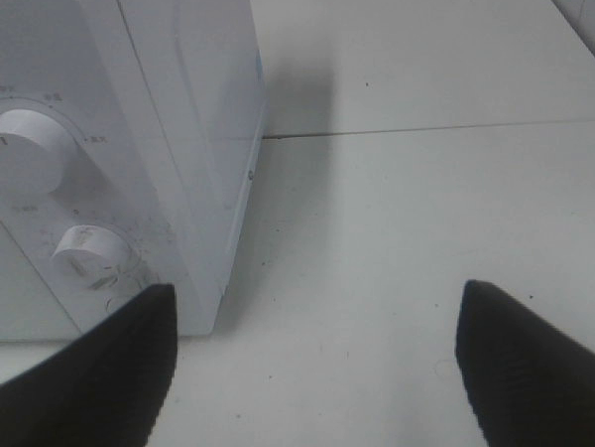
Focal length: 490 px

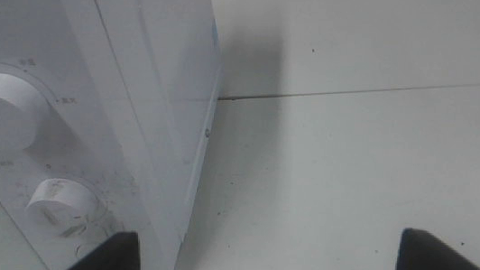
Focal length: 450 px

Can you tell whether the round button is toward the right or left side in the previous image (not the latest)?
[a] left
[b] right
a
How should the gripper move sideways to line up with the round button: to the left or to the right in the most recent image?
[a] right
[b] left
b
